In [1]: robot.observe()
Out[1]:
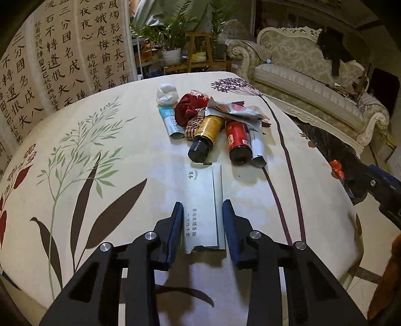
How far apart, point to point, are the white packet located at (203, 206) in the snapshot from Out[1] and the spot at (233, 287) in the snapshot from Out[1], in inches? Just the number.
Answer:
2.7
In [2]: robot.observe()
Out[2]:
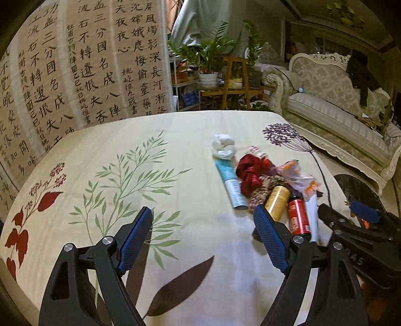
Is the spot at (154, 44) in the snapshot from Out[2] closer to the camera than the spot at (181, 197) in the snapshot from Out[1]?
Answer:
no
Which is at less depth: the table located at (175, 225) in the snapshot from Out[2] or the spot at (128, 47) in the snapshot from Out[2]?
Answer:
table located at (175, 225) in the snapshot from Out[2]
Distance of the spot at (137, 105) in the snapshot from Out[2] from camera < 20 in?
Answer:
no
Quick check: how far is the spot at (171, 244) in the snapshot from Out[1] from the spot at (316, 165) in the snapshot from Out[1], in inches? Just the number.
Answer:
7.3
